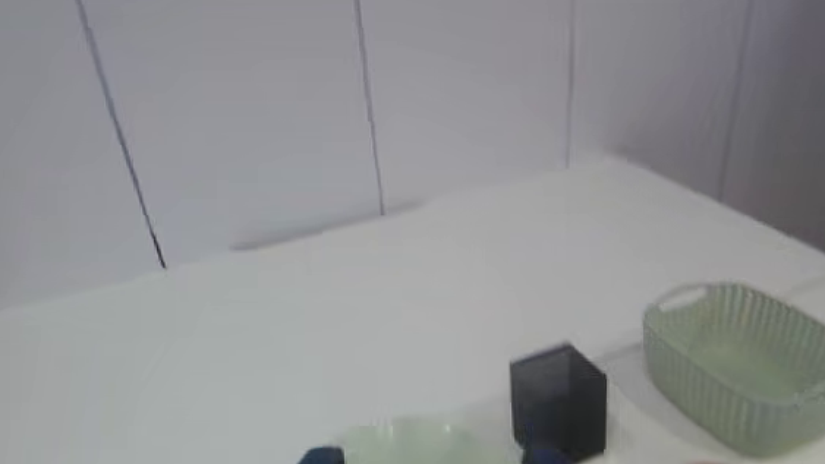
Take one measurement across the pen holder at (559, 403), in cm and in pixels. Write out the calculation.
Physical size ≈ 9.3 cm
Edge pixels: (512, 403), (605, 403)
Apparent size = 605 - 512 = 93 px
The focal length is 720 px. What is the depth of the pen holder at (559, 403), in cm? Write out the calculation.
Distance from the camera = focal length · physical size / apparent size = 720 · 9.3 / 93 = 72.0 cm
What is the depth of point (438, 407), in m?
0.84
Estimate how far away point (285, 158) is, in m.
1.20
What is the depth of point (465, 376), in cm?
88.8
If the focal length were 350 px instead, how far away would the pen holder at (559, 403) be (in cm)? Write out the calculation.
Distance from the camera = focal length · physical size / apparent size = 350 · 9.3 / 93 = 35.0 cm
